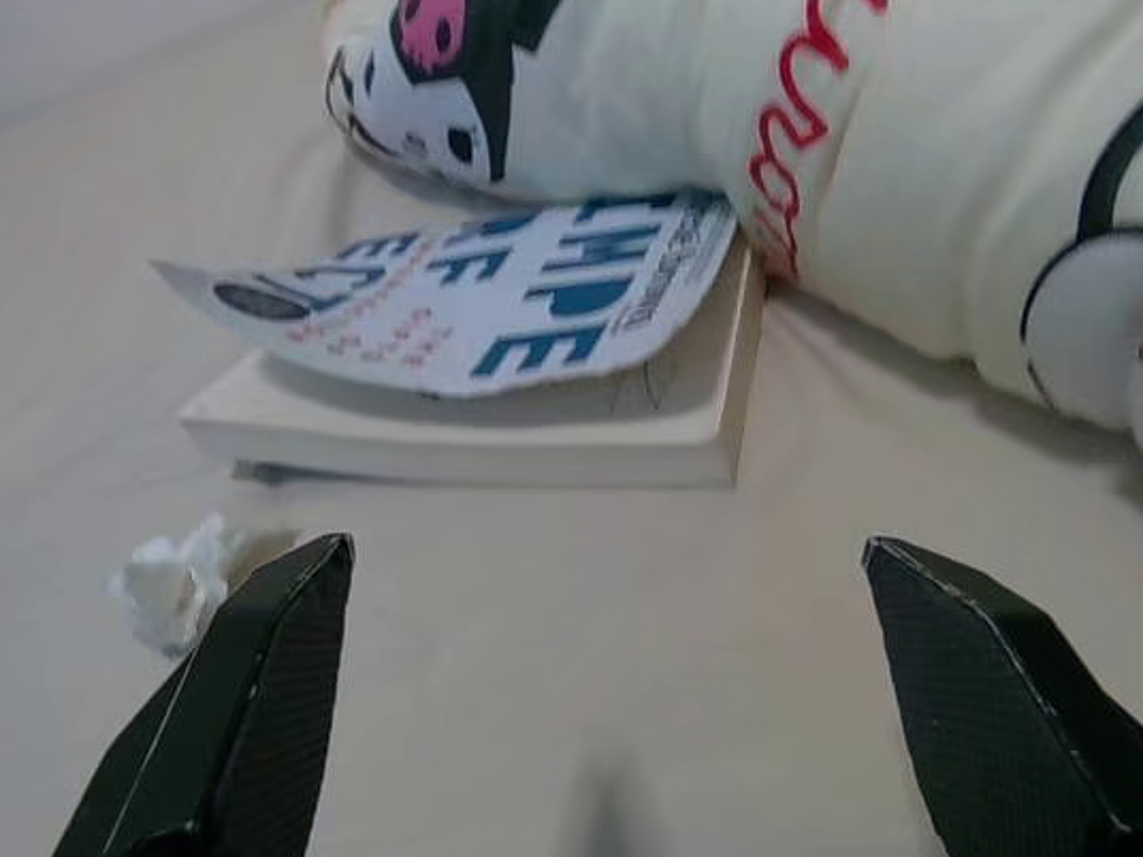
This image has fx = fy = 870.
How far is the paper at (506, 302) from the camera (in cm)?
29.3
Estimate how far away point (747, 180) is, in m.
0.259
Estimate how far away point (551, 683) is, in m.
0.226
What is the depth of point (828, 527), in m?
0.225
